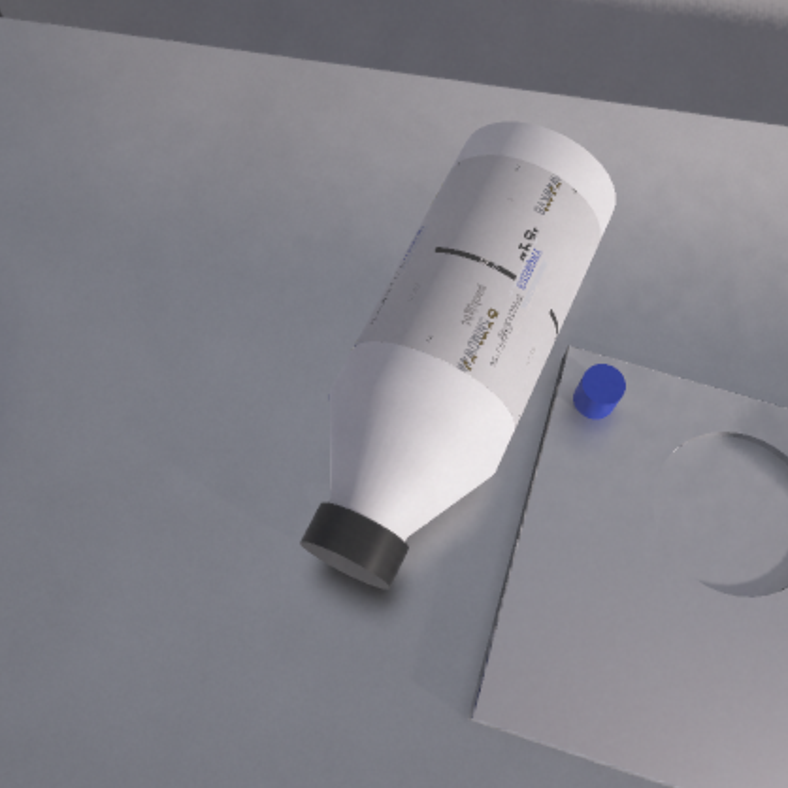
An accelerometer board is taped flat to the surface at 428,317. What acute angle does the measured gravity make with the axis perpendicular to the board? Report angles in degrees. Approx. 15°.
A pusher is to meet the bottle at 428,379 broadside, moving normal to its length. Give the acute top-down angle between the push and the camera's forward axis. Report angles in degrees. Approx. 64°.
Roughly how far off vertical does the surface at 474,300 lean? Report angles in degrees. Approx. 85°.
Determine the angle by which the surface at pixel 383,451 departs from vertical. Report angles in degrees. Approx. 61°.
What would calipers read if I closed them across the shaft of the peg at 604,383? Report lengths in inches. Approx. 0.6 inches.
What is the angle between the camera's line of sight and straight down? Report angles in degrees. Approx. 21°.
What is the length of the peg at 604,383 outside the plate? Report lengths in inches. Approx. 0.6 inches.
